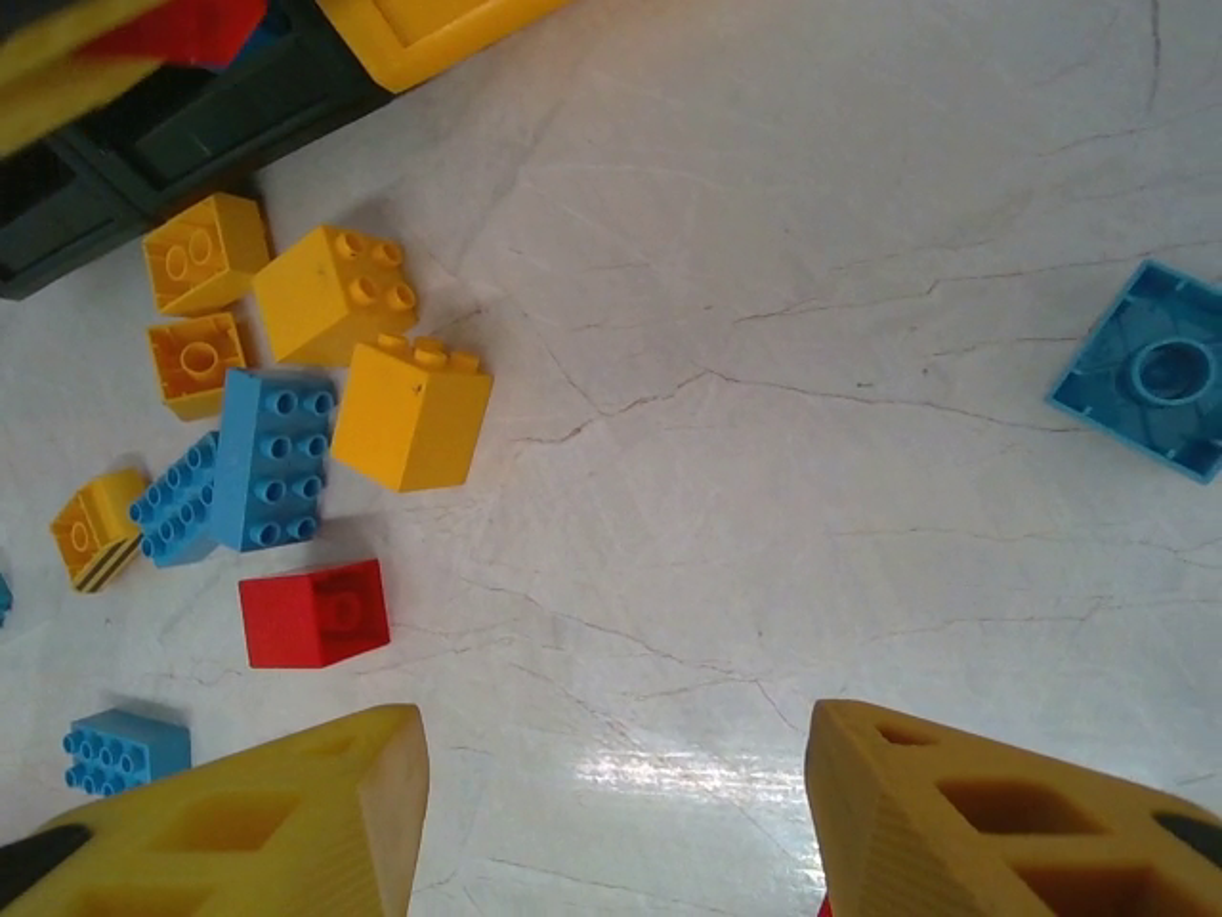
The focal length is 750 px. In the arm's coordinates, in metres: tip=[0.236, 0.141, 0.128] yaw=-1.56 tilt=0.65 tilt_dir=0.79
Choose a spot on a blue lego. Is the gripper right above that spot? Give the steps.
Blue lego: at (1142, 381)
Spot straight below the gripper: (824, 588)
Gap right in the image: about 0.066 m
Gap up in the image: about 0.049 m
Image right, in the arm's axes = (cos(yaw), sin(yaw)) = (cos(-1.56), sin(-1.56)) = (0.011, -1.000)
Image up, in the arm's axes = (-sin(yaw), cos(yaw)) = (1.000, 0.011)
Move = gap right * image right + gap up * image up = 0.066 * (0.011, -1.000) + 0.049 * (1.000, 0.011) = (0.050, -0.065) m
Goal = tip + move = (0.236, 0.141) + (0.050, -0.065) = (0.286, 0.076) m
Distance to move = sqrt(0.050^2 + (-0.065)^2) = 0.082 m
Lined up (within 0.02 m)? 0.082 >= 0.02, so no
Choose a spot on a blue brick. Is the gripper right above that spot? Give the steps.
Blue brick: at (121, 749)
Spot straight below the gripper: (824, 588)
Gap right in the image: about -0.306 m
Gap up in the image: about -0.094 m
Image right, in the arm's axes = (cos(yaw), sin(yaw)) = (cos(-1.56), sin(-1.56)) = (0.011, -1.000)
Image up, in the arm's axes = (-sin(yaw), cos(yaw)) = (1.000, 0.011)
Move = gap right * image right + gap up * image up = -0.306 * (0.011, -1.000) + (-0.094) * (1.000, 0.011) = (-0.097, 0.305) m
Goal = tip + move = (0.236, 0.141) + (-0.097, 0.305) = (0.139, 0.446) m
Distance to move = sqrt((-0.097)^2 + 0.305^2) = 0.320 m
Lined up (within 0.02 m)? 0.320 >= 0.02, so no
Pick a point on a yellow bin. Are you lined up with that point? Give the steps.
Yellow bin: at (405, 39)
Spot straight below the gripper: (824, 588)
Gap right in the image: about -0.104 m
Gap up in the image: about 0.153 m
Image right, in the arm's axes = (cos(yaw), sin(yaw)) = (cos(-1.56), sin(-1.56)) = (0.011, -1.000)
Image up, in the arm's axes = (-sin(yaw), cos(yaw)) = (1.000, 0.011)
Move = gap right * image right + gap up * image up = -0.104 * (0.011, -1.000) + 0.153 * (1.000, 0.011) = (0.152, 0.106) m
Goal = tip + move = (0.236, 0.141) + (0.152, 0.106) = (0.388, 0.247) m
Distance to move = sqrt(0.152^2 + 0.106^2) = 0.185 m
Lined up (within 0.02 m)? 0.185 >= 0.02, so no
